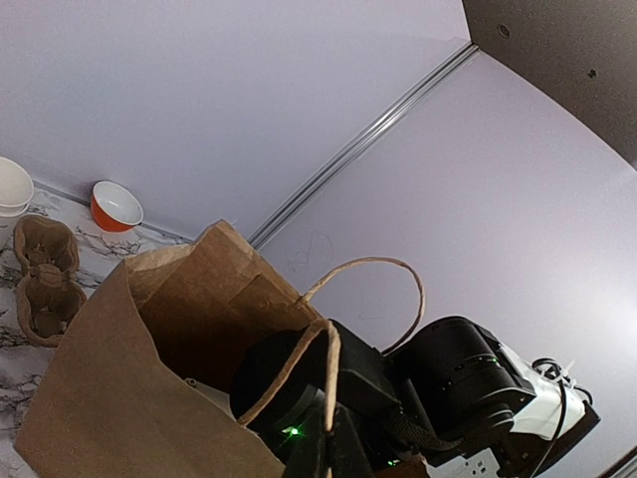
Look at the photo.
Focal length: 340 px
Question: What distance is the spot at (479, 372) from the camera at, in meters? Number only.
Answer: 0.166

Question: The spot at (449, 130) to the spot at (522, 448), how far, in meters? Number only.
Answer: 0.734

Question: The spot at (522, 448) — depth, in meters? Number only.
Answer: 0.290

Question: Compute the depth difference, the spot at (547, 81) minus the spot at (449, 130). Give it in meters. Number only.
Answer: 0.933

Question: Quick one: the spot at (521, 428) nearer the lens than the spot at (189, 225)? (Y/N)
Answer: Y

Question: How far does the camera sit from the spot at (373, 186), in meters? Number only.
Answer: 0.855

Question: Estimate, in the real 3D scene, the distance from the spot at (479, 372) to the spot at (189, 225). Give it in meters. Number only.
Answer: 0.768

